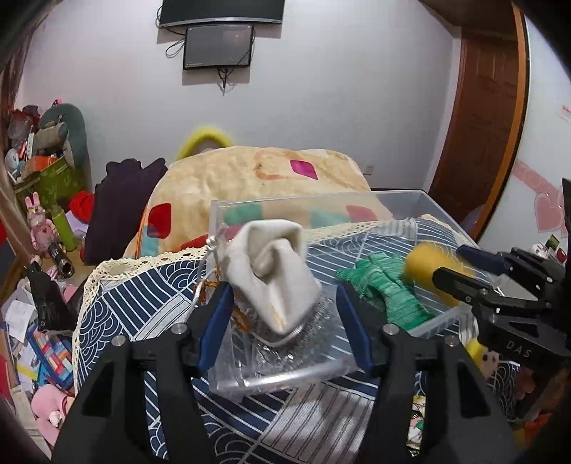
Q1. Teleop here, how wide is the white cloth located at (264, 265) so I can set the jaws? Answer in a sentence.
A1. The physical width of the white cloth located at (264, 265) comes out to 5.9 cm.

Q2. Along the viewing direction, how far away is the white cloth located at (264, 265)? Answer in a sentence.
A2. The distance between the lens and the white cloth located at (264, 265) is 12.3 cm.

